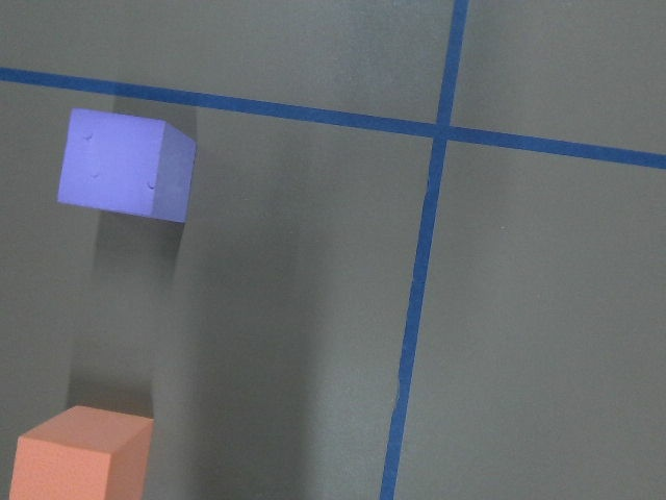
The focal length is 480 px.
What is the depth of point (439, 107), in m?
0.352
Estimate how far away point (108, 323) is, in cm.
36.0
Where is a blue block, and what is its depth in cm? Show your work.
Position in the image: (128, 164)
Edge pixels: (65, 154), (190, 174)
Span in pixels = √((190 - 65)² + (174 - 154)²) = 127 px
Physical span ≈ 8.1 cm
Distance = focal length × physical span / span in pixels = 480 × 8.1 / 127 = 30.6 cm
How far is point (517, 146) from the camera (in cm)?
35.0
